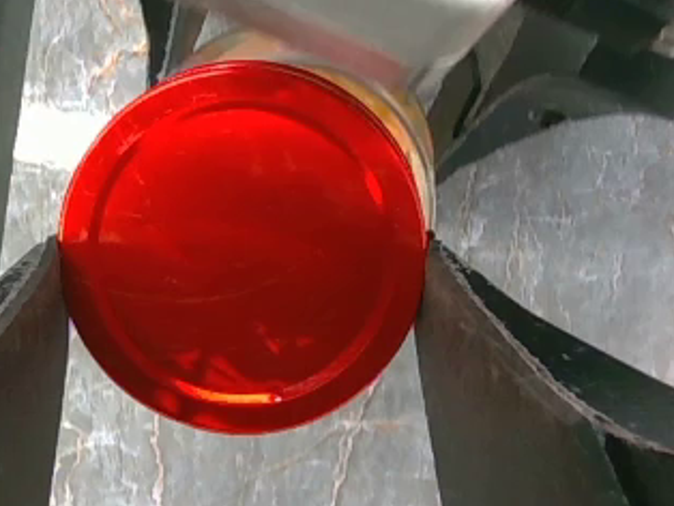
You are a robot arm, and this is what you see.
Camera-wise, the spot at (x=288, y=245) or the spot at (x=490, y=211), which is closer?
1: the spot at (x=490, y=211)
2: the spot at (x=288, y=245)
2: the spot at (x=288, y=245)
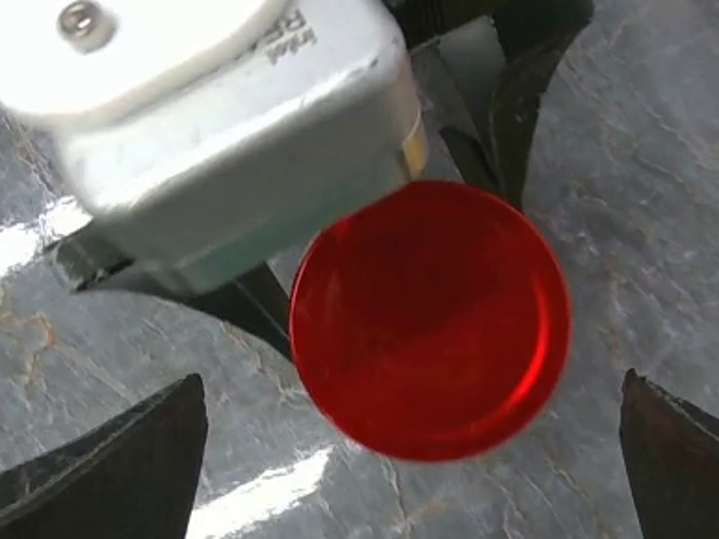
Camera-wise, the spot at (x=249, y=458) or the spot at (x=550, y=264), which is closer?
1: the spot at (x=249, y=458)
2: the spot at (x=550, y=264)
2: the spot at (x=550, y=264)
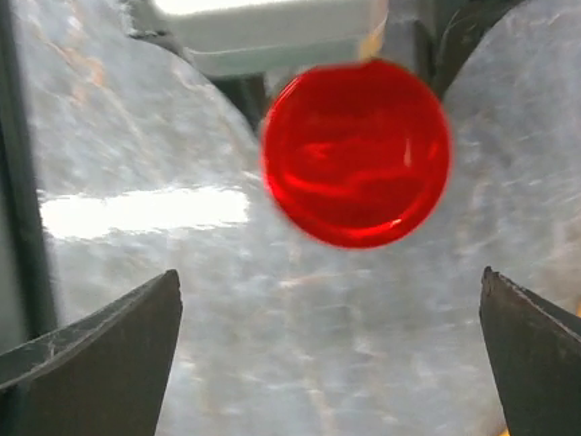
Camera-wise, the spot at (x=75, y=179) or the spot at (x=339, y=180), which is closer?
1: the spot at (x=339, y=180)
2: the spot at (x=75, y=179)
1: the spot at (x=339, y=180)
